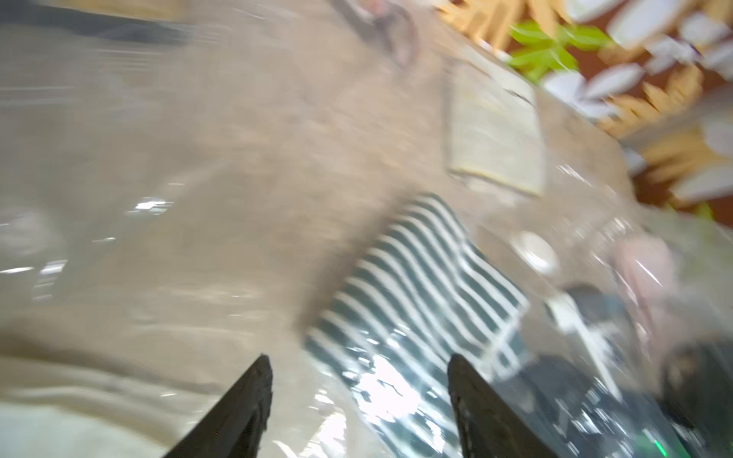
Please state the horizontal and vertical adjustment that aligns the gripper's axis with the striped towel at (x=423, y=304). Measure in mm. Right 53mm, down 75mm
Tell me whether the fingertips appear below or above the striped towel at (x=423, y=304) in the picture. Below
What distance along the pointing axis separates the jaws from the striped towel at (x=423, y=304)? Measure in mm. 112mm
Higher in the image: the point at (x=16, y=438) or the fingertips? The fingertips
